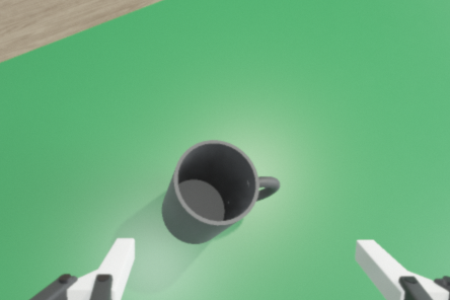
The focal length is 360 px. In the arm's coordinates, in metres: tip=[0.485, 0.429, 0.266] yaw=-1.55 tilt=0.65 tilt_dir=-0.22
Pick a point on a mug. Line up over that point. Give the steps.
Mug: pixel (212, 191)
Spot straight below the gripper: (184, 273)
Gap right in the image: about 0.028 m
Gap up in the image: about 0.085 m
Image right, in the arm's axes = (cos(yaw), sin(yaw)) = (cos(-1.55), sin(-1.55)) = (0.021, -1.000)
Image up, in the arm's axes = (-sin(yaw), cos(yaw)) = (1.000, 0.021)
Move = gap right * image right + gap up * image up = 0.028 * (0.021, -1.000) + 0.085 * (1.000, 0.021) = (0.086, -0.026) m
Target = tip + move = (0.485, 0.429) + (0.086, -0.026) = (0.571, 0.403) m
Distance to move = sqrt(0.086^2 + (-0.026)^2) = 0.090 m
Lined up already (within 0.02 m)? 0.090 >= 0.02, so no
